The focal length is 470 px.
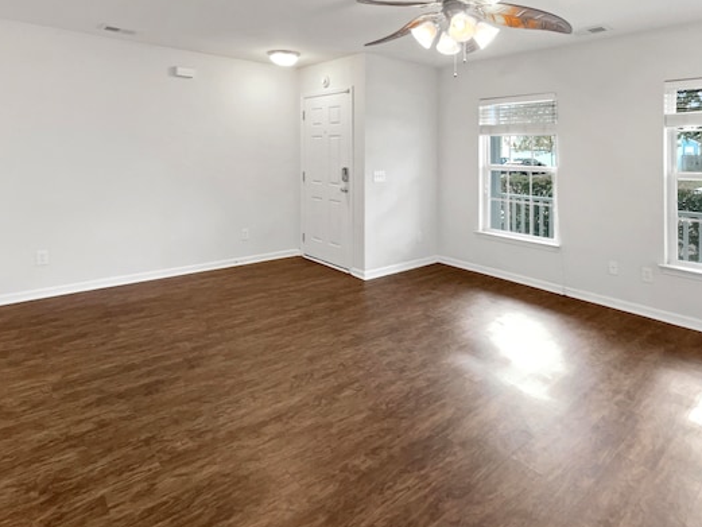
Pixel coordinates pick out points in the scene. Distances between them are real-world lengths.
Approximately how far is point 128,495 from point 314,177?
14.5 ft

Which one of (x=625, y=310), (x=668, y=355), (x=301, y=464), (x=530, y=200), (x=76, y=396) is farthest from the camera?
(x=530, y=200)

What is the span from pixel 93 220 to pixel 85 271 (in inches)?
20.4

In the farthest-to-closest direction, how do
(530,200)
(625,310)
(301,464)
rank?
1. (530,200)
2. (625,310)
3. (301,464)

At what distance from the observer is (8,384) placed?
2.87 meters

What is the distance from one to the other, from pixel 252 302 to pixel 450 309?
1814mm

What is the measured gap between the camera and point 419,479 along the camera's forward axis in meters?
2.05

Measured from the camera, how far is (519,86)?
4.75m

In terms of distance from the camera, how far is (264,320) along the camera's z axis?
13.0 ft

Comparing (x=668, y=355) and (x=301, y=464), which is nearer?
(x=301, y=464)

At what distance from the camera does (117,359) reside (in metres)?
3.23

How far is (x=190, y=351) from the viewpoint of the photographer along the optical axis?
11.0 feet

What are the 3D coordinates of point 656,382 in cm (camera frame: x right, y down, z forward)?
(187, 72, 290)

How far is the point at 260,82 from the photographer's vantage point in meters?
5.58

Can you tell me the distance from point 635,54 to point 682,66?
39 centimetres

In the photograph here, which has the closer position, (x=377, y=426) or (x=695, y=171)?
(x=377, y=426)

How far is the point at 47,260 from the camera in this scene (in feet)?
14.7

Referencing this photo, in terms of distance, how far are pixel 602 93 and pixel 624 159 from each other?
629 mm

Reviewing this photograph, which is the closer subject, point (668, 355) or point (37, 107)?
point (668, 355)

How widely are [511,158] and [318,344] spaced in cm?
313

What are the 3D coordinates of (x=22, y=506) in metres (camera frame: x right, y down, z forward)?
(-1.29, 0.95, 1.89)

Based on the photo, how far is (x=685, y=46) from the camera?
3.59m

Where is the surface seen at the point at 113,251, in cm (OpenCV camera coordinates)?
(-244, -13, 485)
